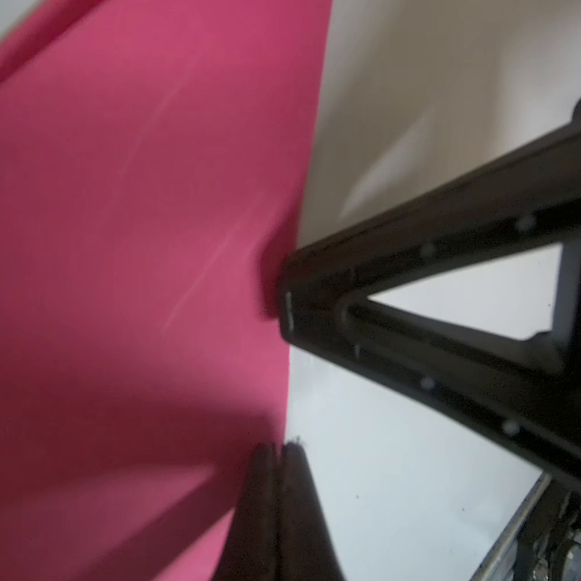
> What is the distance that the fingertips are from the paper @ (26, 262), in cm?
7.2
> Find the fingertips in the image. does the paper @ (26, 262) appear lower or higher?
higher
